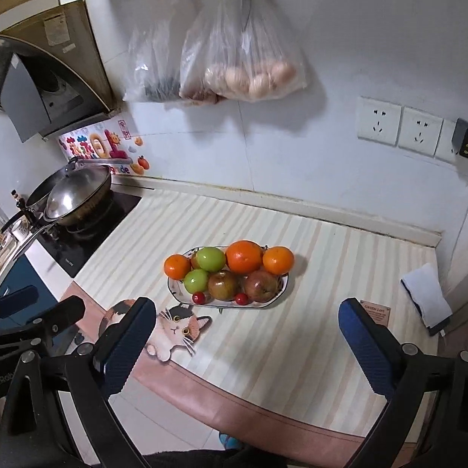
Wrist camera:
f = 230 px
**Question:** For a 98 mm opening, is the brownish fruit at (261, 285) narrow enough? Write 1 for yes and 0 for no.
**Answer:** 1

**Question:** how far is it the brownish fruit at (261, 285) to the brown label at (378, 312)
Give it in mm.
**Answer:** 262 mm

